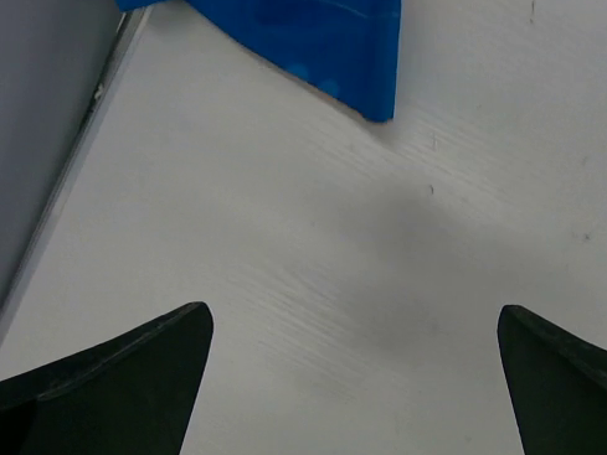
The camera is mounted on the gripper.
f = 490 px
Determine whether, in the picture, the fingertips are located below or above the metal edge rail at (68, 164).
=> Below.
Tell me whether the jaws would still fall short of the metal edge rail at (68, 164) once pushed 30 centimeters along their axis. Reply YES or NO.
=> NO.
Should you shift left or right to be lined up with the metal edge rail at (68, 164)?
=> Left.
